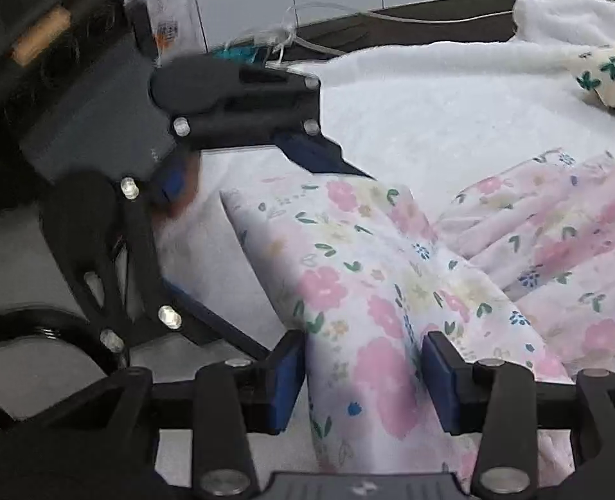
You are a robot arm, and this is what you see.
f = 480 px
**distance point column 466, row 235 and point column 256, row 125
a: 11.6 cm
b: 27.1 cm
c: 17.7 cm**
a

**Compared to point column 204, row 318, how much farther from the lens is point column 466, row 235?
a: 5.8 cm
b: 3.8 cm
c: 8.8 cm
d: 2.5 cm**
b

**Which is the far one, point column 121, row 87 or point column 581, row 82?
a: point column 121, row 87
b: point column 581, row 82**
b

**How far off is point column 398, row 76 from whoever took this picture?
a: 46.6 cm
b: 10.1 cm
c: 99.9 cm
d: 21.7 cm**
a

**Is point column 364, row 282 or is point column 256, row 125 the farther one from the camera?
a: point column 256, row 125
b: point column 364, row 282**
a

